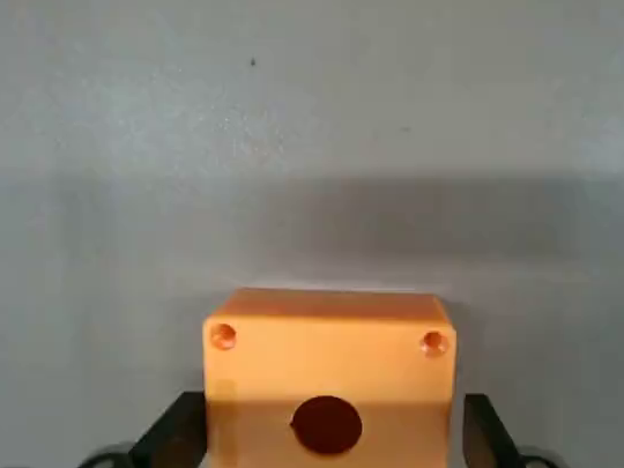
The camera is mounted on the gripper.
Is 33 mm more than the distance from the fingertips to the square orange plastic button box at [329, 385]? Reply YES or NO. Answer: YES.
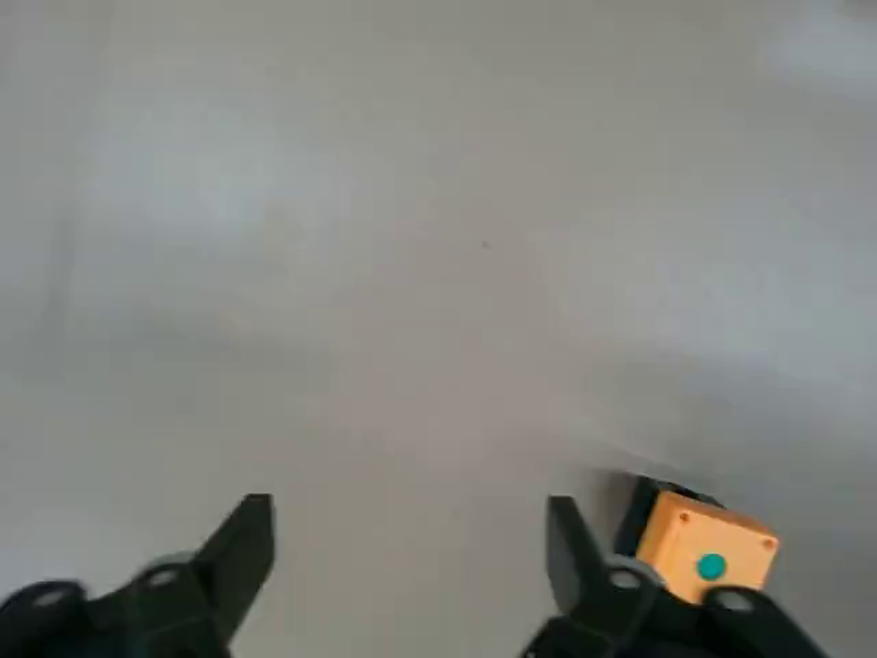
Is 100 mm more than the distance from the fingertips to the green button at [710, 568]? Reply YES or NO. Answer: NO.
